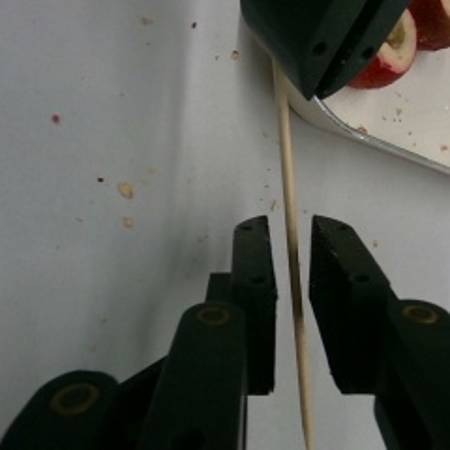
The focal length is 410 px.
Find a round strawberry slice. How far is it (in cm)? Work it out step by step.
Position in the image: (390, 62)
Edge pixels: (369, 88), (415, 29)
Size in the image = √((415 - 369)² + (88 - 29)²) = 75 px
Real size ≈ 2.6 cm
Distance = focal length × real size / size in the image = 410 × 2.6 / 75 = 14.2 cm
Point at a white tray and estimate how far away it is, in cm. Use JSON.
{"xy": [441, 119], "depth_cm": 18.9}
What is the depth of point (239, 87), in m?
0.126
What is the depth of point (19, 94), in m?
0.091
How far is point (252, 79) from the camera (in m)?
0.129
